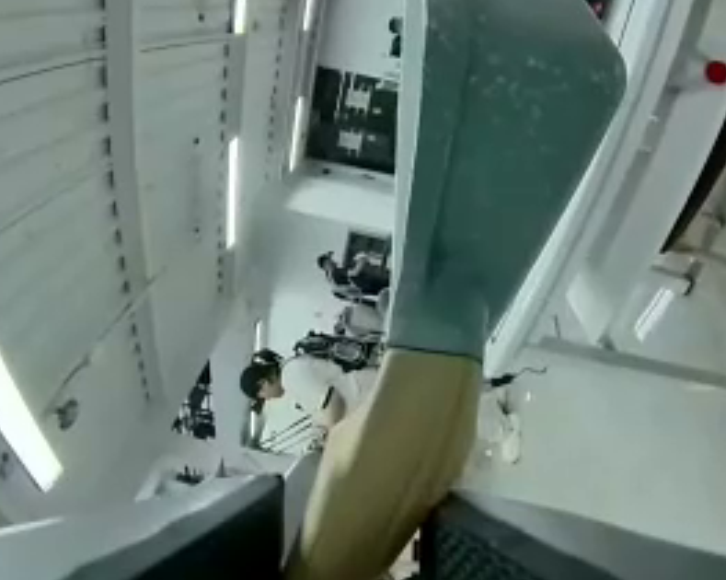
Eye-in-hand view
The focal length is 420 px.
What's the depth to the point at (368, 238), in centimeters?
around 490.9 centimeters
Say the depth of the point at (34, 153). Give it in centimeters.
around 195.0 centimeters
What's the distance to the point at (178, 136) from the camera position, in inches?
around 141.8 inches
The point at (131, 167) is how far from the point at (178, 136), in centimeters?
around 106.3 centimeters
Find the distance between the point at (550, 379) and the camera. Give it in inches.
around 76.3 inches
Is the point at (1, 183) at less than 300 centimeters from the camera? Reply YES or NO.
YES
